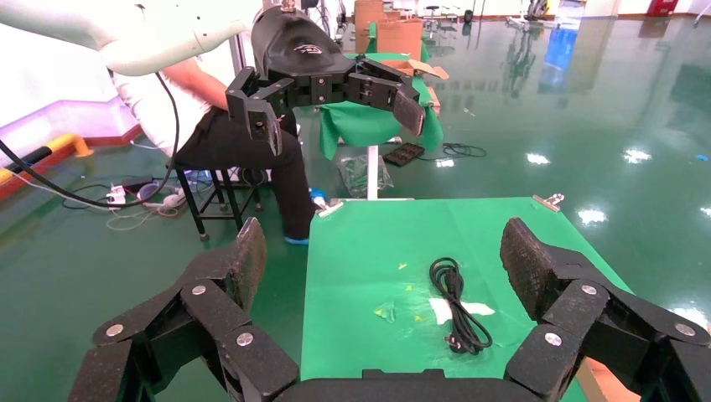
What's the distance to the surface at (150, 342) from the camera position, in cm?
~8.7 centimeters

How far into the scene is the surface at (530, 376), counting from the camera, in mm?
~69 millimeters

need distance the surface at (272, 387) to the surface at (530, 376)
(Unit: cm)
~4.9 centimeters

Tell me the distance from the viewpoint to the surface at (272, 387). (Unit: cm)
~6.8 centimeters

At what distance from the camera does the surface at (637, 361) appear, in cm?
~9.0 centimeters

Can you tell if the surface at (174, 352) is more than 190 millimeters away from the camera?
no

